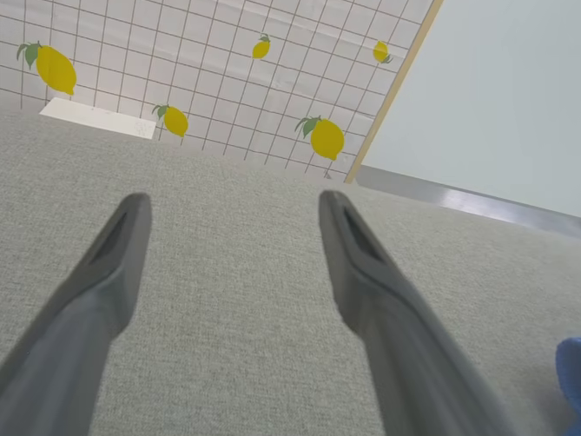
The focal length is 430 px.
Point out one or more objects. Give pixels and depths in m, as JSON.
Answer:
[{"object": "lemon-print wall", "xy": [55, 65], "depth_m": 0.757}]

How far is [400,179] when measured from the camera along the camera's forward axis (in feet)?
4.203

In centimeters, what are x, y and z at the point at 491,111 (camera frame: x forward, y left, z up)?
(118.4, -51.9, 28.3)

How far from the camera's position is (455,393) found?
0.217ft

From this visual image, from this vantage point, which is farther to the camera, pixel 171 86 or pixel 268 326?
pixel 171 86

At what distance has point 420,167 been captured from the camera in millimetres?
1259

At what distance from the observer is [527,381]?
295mm

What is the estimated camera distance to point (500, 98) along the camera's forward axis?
1162 millimetres

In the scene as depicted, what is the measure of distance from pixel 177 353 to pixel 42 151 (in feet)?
0.665

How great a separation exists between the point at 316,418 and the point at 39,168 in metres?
0.244

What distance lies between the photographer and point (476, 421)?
0.063 m

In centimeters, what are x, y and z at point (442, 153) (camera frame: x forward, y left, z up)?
(124.0, -40.9, 18.3)

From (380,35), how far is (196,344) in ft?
2.566

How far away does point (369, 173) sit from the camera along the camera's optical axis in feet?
4.089

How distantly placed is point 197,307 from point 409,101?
40.00 inches

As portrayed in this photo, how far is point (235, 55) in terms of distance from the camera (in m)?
0.810

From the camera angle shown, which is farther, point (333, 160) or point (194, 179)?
point (333, 160)

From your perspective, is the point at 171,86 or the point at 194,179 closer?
the point at 194,179
